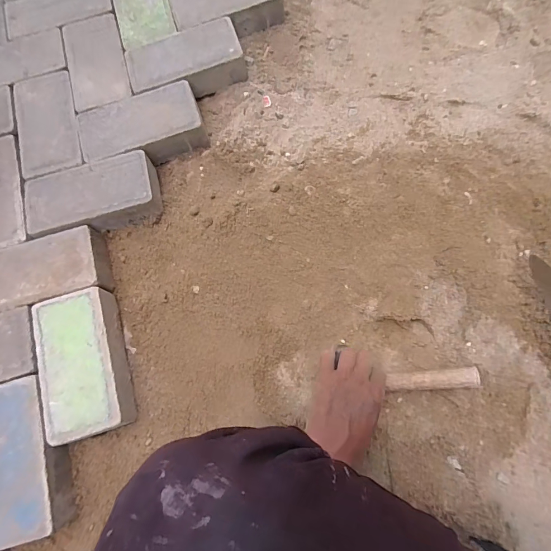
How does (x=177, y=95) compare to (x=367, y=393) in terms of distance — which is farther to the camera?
(x=177, y=95)

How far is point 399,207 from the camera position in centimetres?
60.3

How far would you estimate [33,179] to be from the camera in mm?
601

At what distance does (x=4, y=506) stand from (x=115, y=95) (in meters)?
0.651

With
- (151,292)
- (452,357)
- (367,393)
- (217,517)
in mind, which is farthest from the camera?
(151,292)

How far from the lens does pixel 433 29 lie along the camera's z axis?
71.5cm

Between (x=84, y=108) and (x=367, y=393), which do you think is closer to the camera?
(x=367, y=393)

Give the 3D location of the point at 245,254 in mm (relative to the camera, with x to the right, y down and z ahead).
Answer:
(-51, -35, 607)

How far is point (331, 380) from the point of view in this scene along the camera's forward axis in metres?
0.463

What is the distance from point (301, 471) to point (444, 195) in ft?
1.820

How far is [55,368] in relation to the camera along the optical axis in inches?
20.65

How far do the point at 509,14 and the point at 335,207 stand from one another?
53.9 centimetres

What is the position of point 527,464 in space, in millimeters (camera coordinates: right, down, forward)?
(354, 265, 507)

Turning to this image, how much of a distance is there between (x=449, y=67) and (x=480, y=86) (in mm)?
70

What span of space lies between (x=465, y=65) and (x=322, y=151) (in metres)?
0.328

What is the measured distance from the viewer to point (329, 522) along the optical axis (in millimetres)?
177

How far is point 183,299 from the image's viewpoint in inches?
23.59

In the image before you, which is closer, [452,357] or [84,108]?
[452,357]

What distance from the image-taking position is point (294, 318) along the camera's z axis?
572 millimetres

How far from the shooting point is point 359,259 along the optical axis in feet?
1.914

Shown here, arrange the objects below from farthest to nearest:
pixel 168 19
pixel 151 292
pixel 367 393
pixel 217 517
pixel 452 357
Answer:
pixel 168 19 > pixel 151 292 > pixel 452 357 > pixel 367 393 > pixel 217 517

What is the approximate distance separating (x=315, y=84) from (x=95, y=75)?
15.89 inches

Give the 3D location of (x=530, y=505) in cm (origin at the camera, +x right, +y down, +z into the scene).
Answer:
(35.5, 32.1, 50.4)
